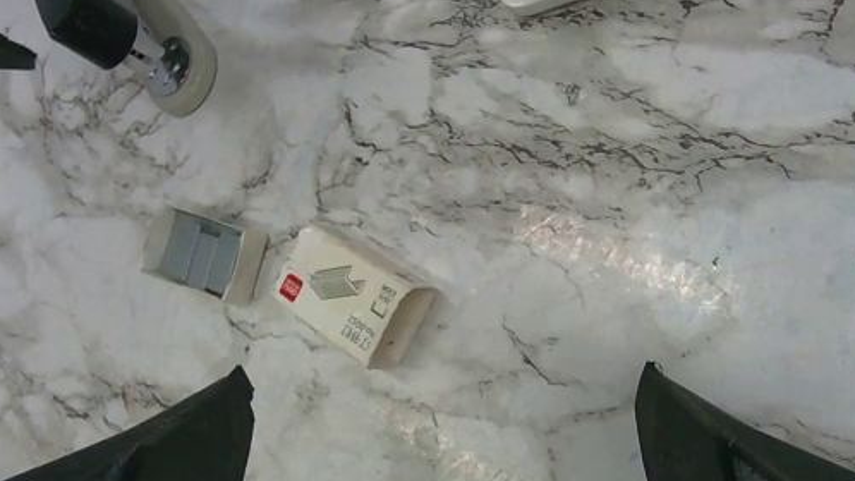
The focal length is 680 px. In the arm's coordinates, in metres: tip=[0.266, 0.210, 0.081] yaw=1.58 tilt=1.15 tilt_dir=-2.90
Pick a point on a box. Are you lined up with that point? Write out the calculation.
Box: at (345, 294)
Where the gripper would land if lowered straight down: (550, 411)
Gap right in the picture: about -0.065 m
Gap up in the picture: about 0.041 m
Picture right, in the arm's axes = (cos(yaw), sin(yaw)) = (cos(1.58), sin(1.58)) = (-0.009, 1.000)
Picture up, in the arm's axes = (-sin(yaw), cos(yaw)) = (-1.000, -0.009)
Move = gap right * picture right + gap up * picture up = -0.065 * (-0.009, 1.000) + 0.041 * (-1.000, -0.009) = (-0.040, -0.065) m
Target = tip + move = (0.266, 0.210) + (-0.040, -0.065) = (0.226, 0.145) m
Length of the move = sqrt((-0.040)^2 + (-0.065)^2) = 0.076 m
Lined up (within 0.02 m)? 0.076 >= 0.02, so no
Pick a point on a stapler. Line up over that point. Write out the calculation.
Stapler: at (114, 2)
Where the gripper would land if lowered straight down: (550, 411)
Gap right in the picture: about -0.158 m
Gap up in the picture: about 0.163 m
Picture right, in the arm's axes = (cos(yaw), sin(yaw)) = (cos(1.58), sin(1.58)) = (-0.009, 1.000)
Picture up, in the arm's axes = (-sin(yaw), cos(yaw)) = (-1.000, -0.009)
Move = gap right * picture right + gap up * picture up = -0.158 * (-0.009, 1.000) + 0.163 * (-1.000, -0.009) = (-0.162, -0.159) m
Target = tip + move = (0.266, 0.210) + (-0.162, -0.159) = (0.104, 0.051) m
Length of the move = sqrt((-0.162)^2 + (-0.159)^2) = 0.227 m
Lined up before the move (within 0.02 m)? 0.227 >= 0.02, so no
